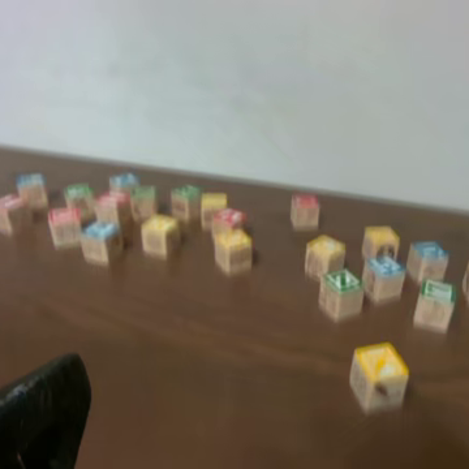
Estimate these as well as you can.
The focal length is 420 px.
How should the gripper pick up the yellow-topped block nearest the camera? Grip it gently by two opposite sides.
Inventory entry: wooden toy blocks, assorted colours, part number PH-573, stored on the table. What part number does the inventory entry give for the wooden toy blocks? The part number given is PH-573.
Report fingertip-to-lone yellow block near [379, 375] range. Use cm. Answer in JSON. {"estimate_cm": 21.7}
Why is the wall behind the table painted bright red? It isn't red; it's pale grey-white.
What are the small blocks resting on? The small blocks are resting on a dark brown wooden surface.
